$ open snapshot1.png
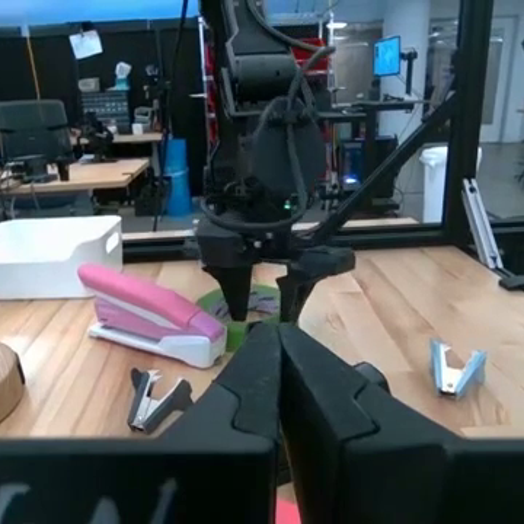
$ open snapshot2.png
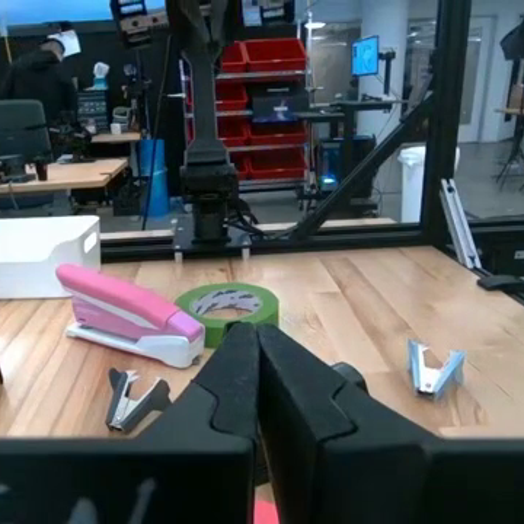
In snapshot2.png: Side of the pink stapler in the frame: left.
